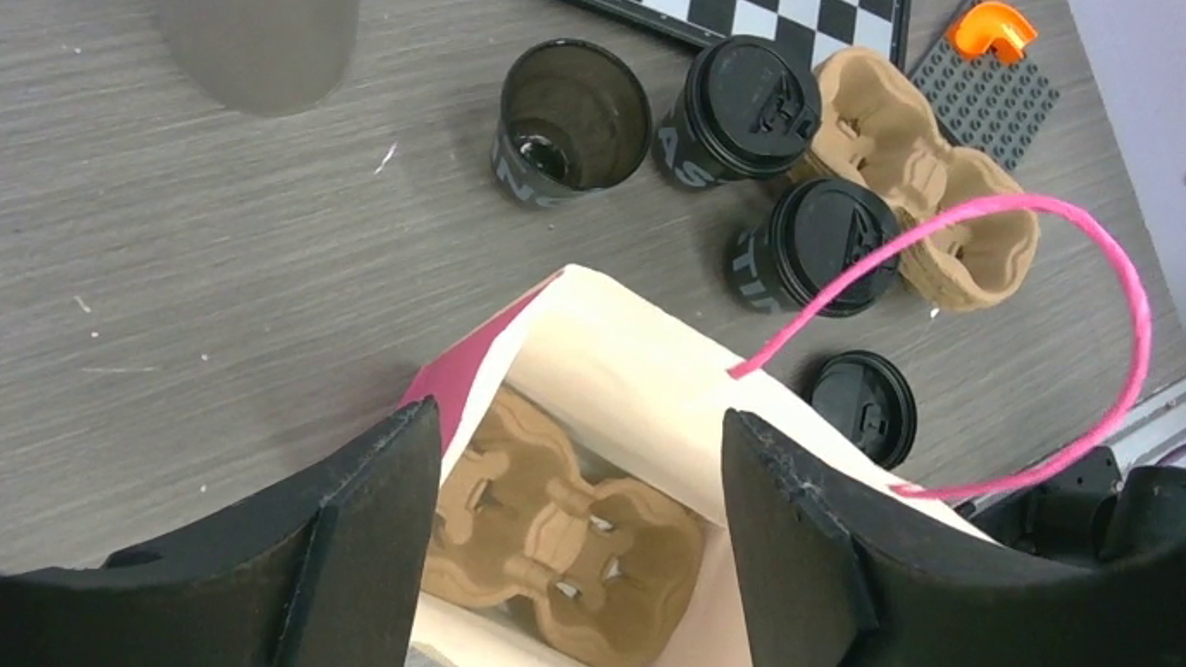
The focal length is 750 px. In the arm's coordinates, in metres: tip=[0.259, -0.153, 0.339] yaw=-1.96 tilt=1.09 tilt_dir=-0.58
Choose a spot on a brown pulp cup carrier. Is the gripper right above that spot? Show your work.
Brown pulp cup carrier: pixel (557, 547)
Spot straight below the gripper: (398, 449)
Gap right in the picture ≈ 0.082 m
Gap up in the picture ≈ -0.054 m
Picture right, in the arm's axes = (cos(yaw), sin(yaw)) = (cos(-1.96), sin(-1.96)) = (-0.379, -0.925)
Picture up, in the arm's axes = (-sin(yaw), cos(yaw)) = (0.925, -0.379)
Move = gap right × picture right + gap up × picture up = 0.082 × (-0.379, -0.925) + (-0.054) × (0.925, -0.379) = (-0.081, -0.055) m
Target = tip + move = (0.259, -0.153) + (-0.081, -0.055) = (0.178, -0.208) m
Distance to move = √((-0.081)² + (-0.055)²) = 0.098 m
Lined up (within 0.02 m)? 0.098 ≥ 0.02, so no
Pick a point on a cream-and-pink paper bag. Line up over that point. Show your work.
Cream-and-pink paper bag: pixel (635, 376)
Spot straight below the gripper: (398, 449)
Gap right in the picture ≈ 0.058 m
Gap up in the picture ≈ 0.022 m
Picture right, in the arm's axes = (cos(yaw), sin(yaw)) = (cos(-1.96), sin(-1.96)) = (-0.379, -0.925)
Picture up, in the arm's axes = (-sin(yaw), cos(yaw)) = (0.925, -0.379)
Move = gap right × picture right + gap up × picture up = 0.058 × (-0.379, -0.925) + 0.022 × (0.925, -0.379) = (-0.002, -0.062) m
Target = tip + move = (0.259, -0.153) + (-0.002, -0.062) = (0.257, -0.215) m
Distance to move = √((-0.002)² + (-0.062)²) = 0.062 m
Lined up before the move (within 0.02 m)? 0.062 ≥ 0.02, so no
